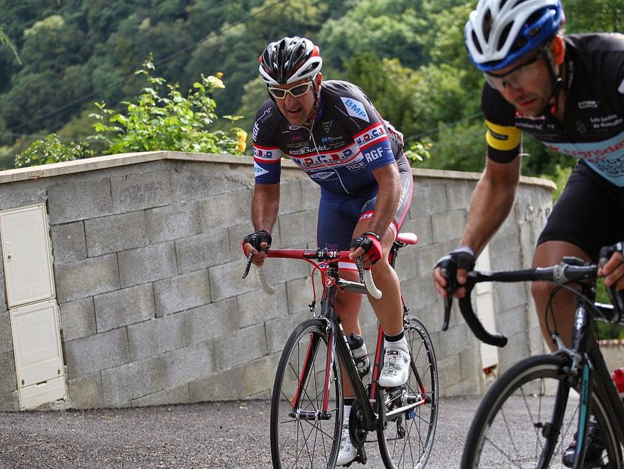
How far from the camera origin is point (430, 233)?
9.75 m

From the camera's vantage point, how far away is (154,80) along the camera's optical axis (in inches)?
320

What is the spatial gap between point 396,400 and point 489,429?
217 centimetres

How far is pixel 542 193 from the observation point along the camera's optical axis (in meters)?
12.0

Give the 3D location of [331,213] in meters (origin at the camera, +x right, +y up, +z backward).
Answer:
(0.11, 0.12, -4.93)

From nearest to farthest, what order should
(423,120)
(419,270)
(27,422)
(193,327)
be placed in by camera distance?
(27,422), (193,327), (419,270), (423,120)

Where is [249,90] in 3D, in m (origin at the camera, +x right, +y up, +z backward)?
(-3.53, 8.20, -50.40)

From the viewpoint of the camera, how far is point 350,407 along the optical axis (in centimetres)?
460

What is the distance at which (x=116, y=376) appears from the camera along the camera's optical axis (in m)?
6.80

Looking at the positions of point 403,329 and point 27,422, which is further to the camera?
point 27,422

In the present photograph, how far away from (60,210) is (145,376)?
1.52 metres

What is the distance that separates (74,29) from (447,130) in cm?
2379

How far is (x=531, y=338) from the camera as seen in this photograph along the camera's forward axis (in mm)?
11647

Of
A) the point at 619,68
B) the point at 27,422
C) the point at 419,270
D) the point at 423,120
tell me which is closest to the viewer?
the point at 619,68

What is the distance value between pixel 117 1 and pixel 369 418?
3726cm

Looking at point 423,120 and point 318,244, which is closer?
point 318,244

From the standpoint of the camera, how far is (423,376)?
217 inches

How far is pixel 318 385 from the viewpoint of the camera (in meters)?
4.24

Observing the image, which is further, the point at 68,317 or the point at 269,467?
the point at 68,317

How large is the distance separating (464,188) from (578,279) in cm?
743

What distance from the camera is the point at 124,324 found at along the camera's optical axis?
6.83m

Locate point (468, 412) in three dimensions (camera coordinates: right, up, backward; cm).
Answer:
(148, -168, -837)

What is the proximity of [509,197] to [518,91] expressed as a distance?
0.53m
